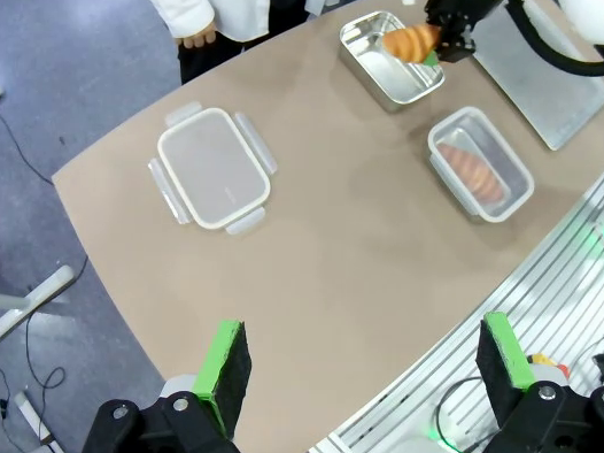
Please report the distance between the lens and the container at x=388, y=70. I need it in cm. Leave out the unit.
74.5

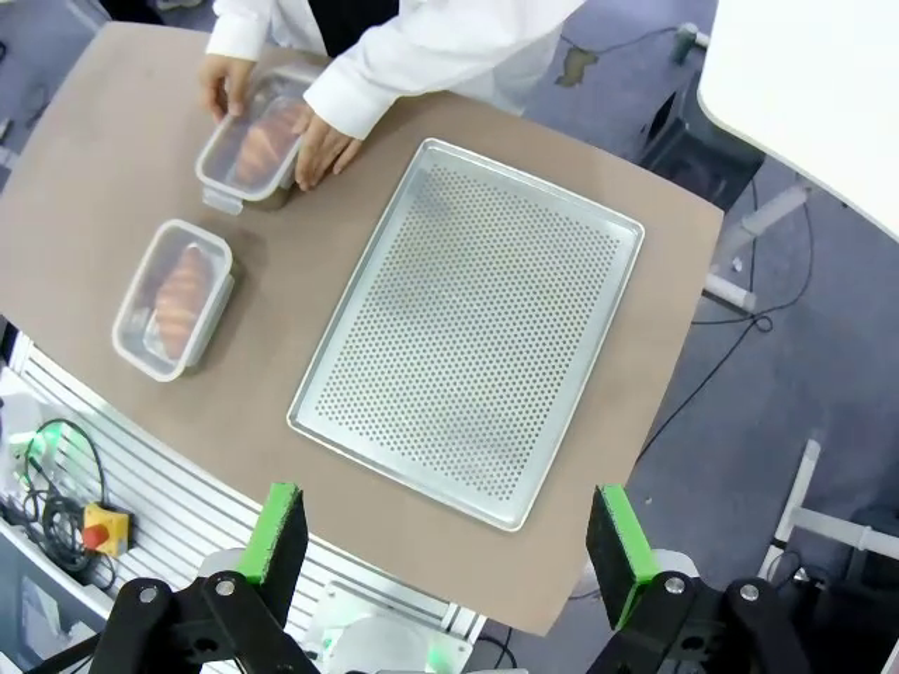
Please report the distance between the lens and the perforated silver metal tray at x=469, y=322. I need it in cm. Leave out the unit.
60.4

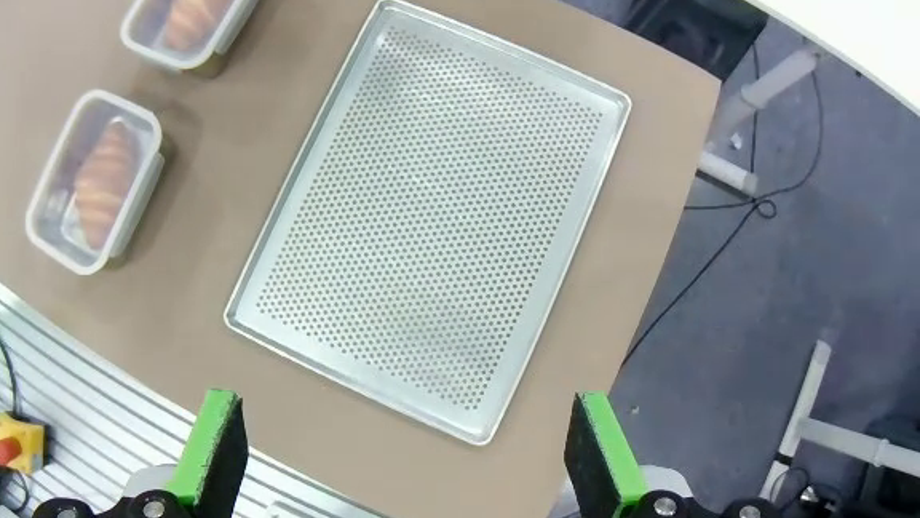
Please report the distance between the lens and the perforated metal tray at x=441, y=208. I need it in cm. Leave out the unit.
60.3

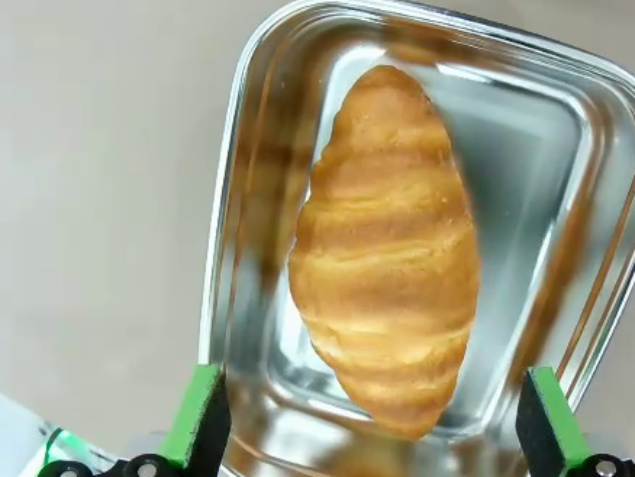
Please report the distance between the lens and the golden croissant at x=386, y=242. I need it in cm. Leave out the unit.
16.9

